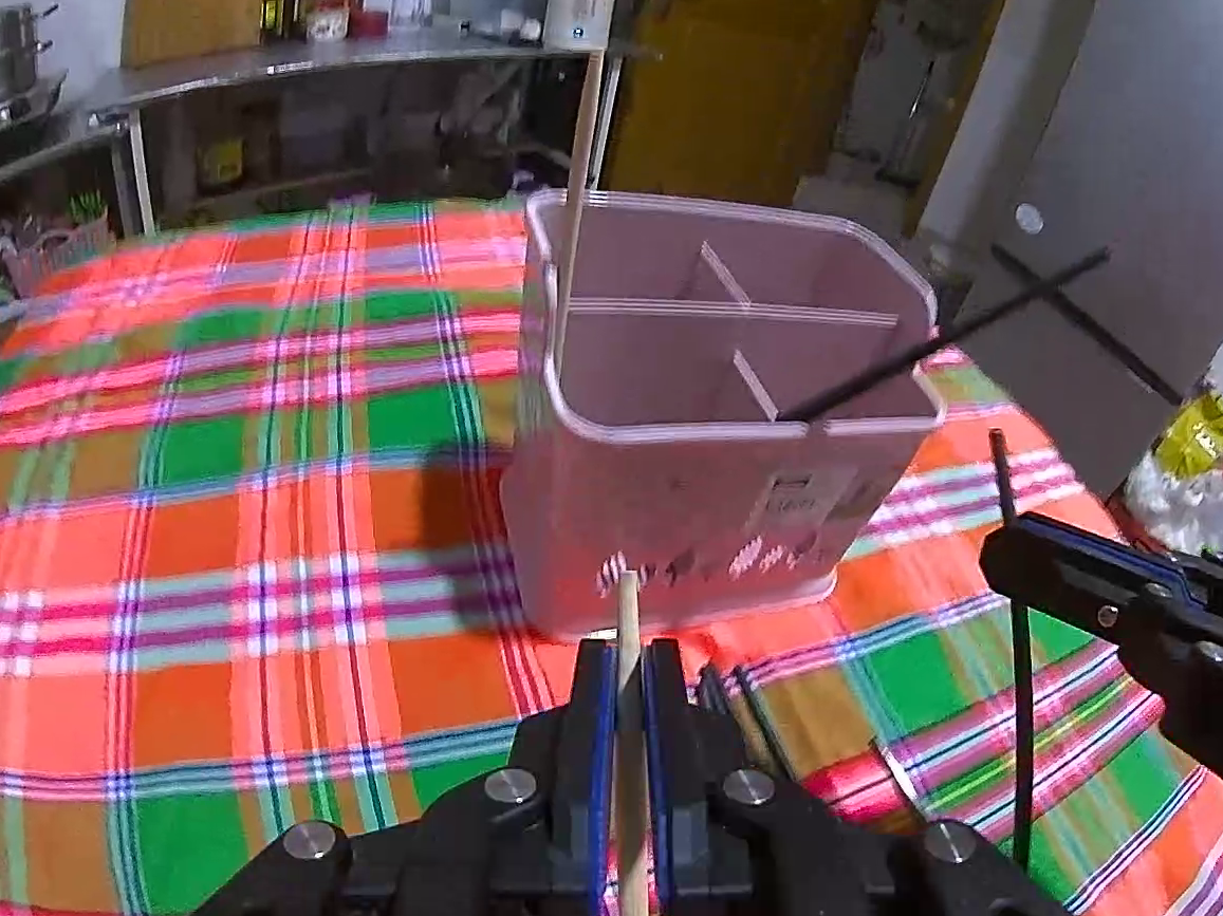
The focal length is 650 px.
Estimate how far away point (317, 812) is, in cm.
18.2
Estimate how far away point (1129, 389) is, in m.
0.924
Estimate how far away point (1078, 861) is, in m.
0.210
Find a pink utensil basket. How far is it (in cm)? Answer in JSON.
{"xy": [654, 459], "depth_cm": 19.0}
